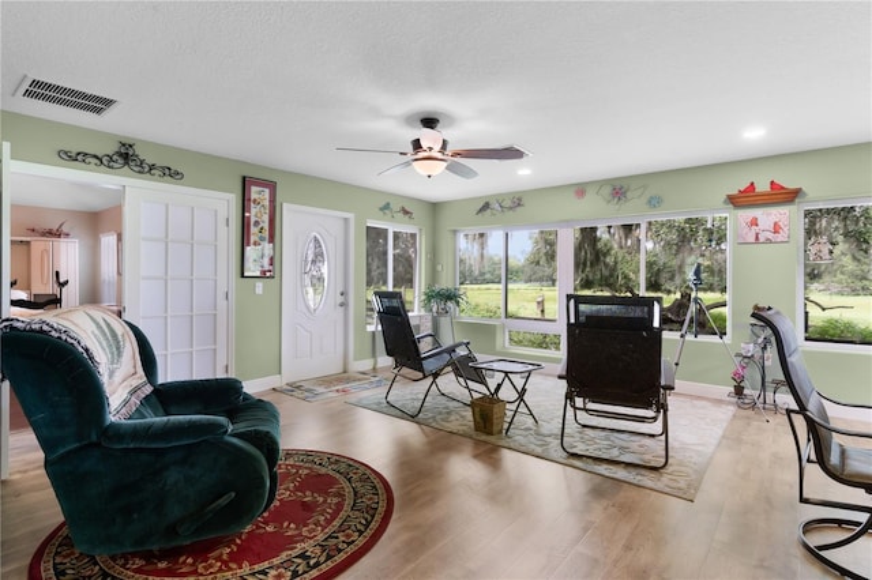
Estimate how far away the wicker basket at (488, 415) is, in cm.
349.2
